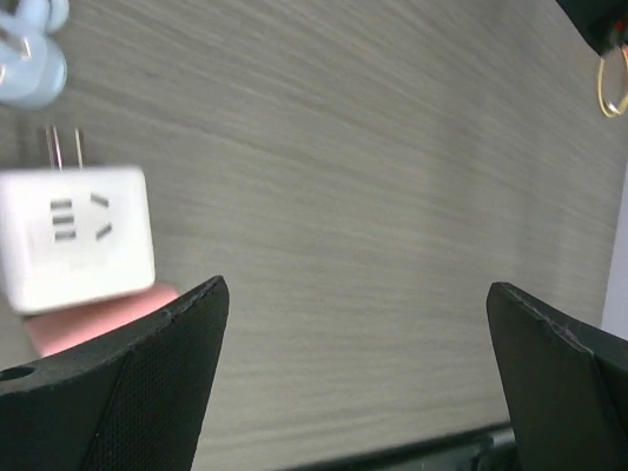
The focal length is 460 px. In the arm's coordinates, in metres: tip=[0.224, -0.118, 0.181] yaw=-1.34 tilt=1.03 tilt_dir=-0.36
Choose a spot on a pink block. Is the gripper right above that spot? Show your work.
Pink block: pixel (55, 331)
Going straight down, the gripper lands at: (167, 245)
Offset right in the picture ≈ -0.064 m
Offset up in the picture ≈ -0.028 m
Picture right, in the arm's axes = (cos(yaw), sin(yaw)) = (cos(-1.34), sin(-1.34)) = (0.229, -0.973)
Picture up, in the arm's axes = (-sin(yaw), cos(yaw)) = (0.973, 0.229)
Move = offset right · picture right + offset up · picture up = -0.064 · (0.229, -0.973) + (-0.028) · (0.973, 0.229) = (-0.042, 0.056) m
Goal = tip + move = (0.224, -0.118) + (-0.042, 0.056) = (0.182, -0.062) m
Distance to move = √((-0.042)² + 0.056²) = 0.070 m
Lined up (within 0.02 m)? 0.070 ≥ 0.02, so no
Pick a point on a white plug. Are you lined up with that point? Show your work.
White plug: pixel (73, 245)
Going straight down, the gripper lands at: (167, 245)
Offset right in the picture ≈ -0.058 m
Offset up in the picture ≈ 0.010 m
Picture right, in the arm's axes = (cos(yaw), sin(yaw)) = (cos(-1.34), sin(-1.34)) = (0.229, -0.973)
Picture up, in the arm's axes = (-sin(yaw), cos(yaw)) = (0.973, 0.229)
Move = offset right · picture right + offset up · picture up = -0.058 · (0.229, -0.973) + 0.010 · (0.973, 0.229) = (-0.004, 0.059) m
Goal = tip + move = (0.224, -0.118) + (-0.004, 0.059) = (0.220, -0.059) m
Distance to move = √((-0.004)² + 0.059²) = 0.059 m
Lined up (within 0.02 m)? 0.059 ≥ 0.02, so no
